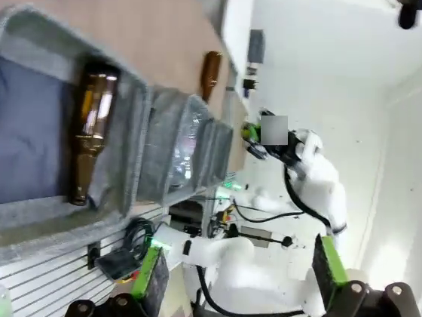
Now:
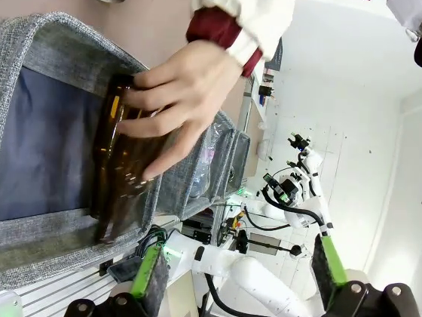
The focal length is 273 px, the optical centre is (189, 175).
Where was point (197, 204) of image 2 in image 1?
[181, 192]
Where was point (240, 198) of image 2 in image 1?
[229, 191]
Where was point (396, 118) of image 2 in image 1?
[382, 107]
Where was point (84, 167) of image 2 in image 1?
[62, 154]
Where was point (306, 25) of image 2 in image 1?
[288, 17]
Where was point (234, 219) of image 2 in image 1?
[224, 212]
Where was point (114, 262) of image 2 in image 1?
[102, 255]
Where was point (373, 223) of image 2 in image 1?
[364, 212]
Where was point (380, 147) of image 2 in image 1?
[367, 136]
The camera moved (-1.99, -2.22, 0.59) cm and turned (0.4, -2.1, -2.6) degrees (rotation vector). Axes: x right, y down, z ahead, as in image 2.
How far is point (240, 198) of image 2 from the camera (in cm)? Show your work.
In image 1: (229, 191)
Lens distortion: small
Corrected for the turn = (229, 191) rotated by (-0.4, 2.1, 2.6) degrees = (238, 195)
Disparity in y = 195 - 198 = -3 px, too small to triangulate
Depth by eye ≈ 232.2 cm
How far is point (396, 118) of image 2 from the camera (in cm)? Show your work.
In image 1: (382, 107)
Lens distortion: too large to triangulate
Depth by eye ≈ 279.6 cm
